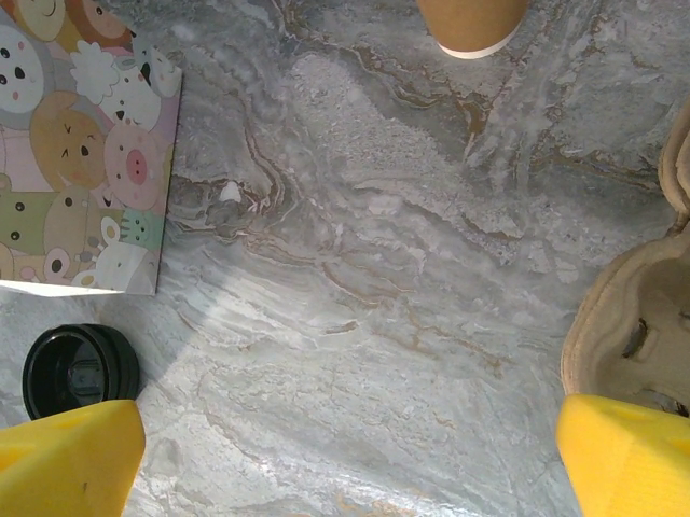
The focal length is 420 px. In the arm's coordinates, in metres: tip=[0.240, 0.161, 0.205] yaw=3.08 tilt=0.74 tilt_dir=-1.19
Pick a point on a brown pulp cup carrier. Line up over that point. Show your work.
Brown pulp cup carrier: at (605, 361)
Spot straight below the gripper: (459, 372)
Offset right in the image ~ 0.074 m
Offset up in the image ~ 0.008 m
Image right, in the arm's axes = (cos(yaw), sin(yaw)) = (cos(3.08), sin(3.08)) = (-0.998, 0.062)
Image up, in the arm's axes = (-sin(yaw), cos(yaw)) = (-0.062, -0.998)
Move = offset right * image right + offset up * image up = 0.074 * (-0.998, 0.062) + 0.008 * (-0.062, -0.998) = (-0.074, -0.003) m
New position = tip + move = (0.240, 0.161) + (-0.074, -0.003) = (0.166, 0.158) m
Distance to move = sqrt((-0.074)**2 + (-0.003)**2) = 0.074 m
Already lined up (within 0.02 m)? 0.074 >= 0.02, so no
